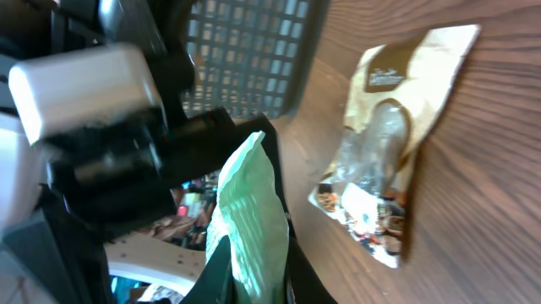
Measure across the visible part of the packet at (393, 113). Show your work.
Actual span ≈ 22.0 cm
Edges: (351, 235), (421, 35)
Apparent span = √((421 − 351)² + (235 − 35)²) = 212 px
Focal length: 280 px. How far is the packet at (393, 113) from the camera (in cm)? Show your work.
Distance = focal length × actual span ÷ apparent span = 280 × 22.0 ÷ 212 = 29.1 cm
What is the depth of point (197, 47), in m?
0.48
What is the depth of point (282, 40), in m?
0.51
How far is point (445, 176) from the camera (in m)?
0.23
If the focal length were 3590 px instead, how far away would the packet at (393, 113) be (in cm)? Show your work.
Distance = focal length × actual span ÷ apparent span = 3590 × 22.0 ÷ 212 = 372.5 cm
